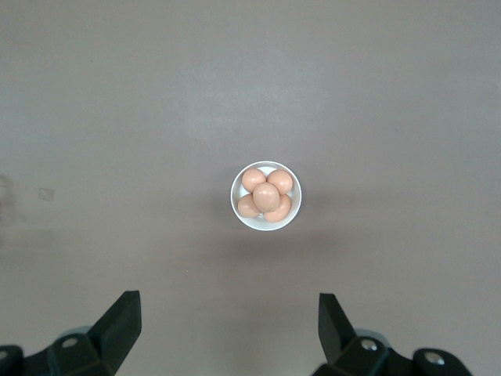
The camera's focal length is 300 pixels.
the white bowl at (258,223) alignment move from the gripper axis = 3 centimetres right, 4 centimetres down
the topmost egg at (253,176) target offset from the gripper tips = 2 centimetres right, 4 centimetres up, 35 centimetres forward
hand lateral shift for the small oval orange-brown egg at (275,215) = 5 centimetres right
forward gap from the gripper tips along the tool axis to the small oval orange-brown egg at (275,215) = 35 centimetres
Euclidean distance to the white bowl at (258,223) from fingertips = 36 centimetres
